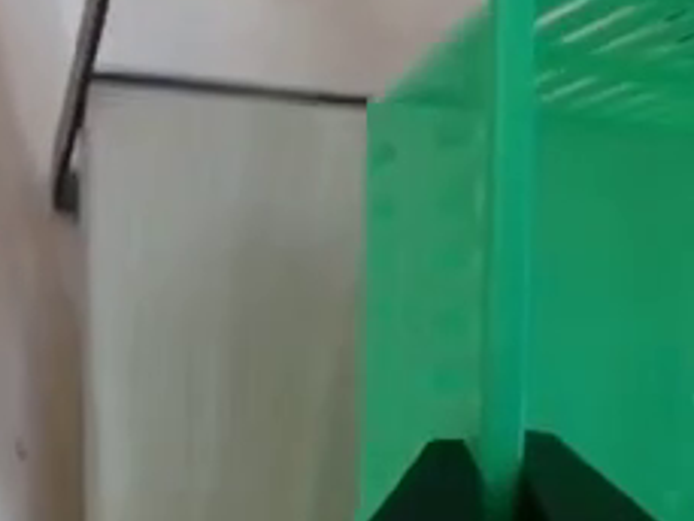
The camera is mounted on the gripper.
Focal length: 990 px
(1) Need depth of the wooden shelf at pixel x=207, y=283 from the camera. (in centimeters) Roughly is fine. Answer in JSON.
Solution: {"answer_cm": 20}
(2) camera to the surface at x=671, y=304 distance pls
(in centimeters) Roughly is fine. Answer in JSON.
Solution: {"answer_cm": 18}
(3) Which is farther from the spot the photo was taken from, the surface at x=322, y=483 or the surface at x=477, y=477? Answer in JSON.
Solution: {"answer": "surface at x=322, y=483"}
